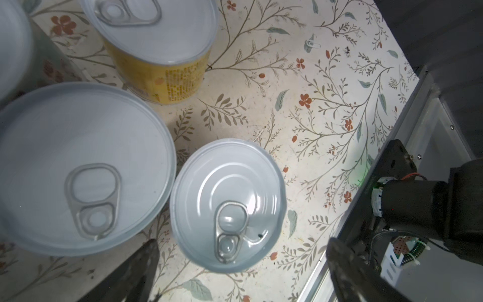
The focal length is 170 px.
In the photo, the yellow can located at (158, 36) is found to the left of the gripper.
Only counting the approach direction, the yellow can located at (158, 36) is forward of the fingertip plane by 5.7 centimetres.
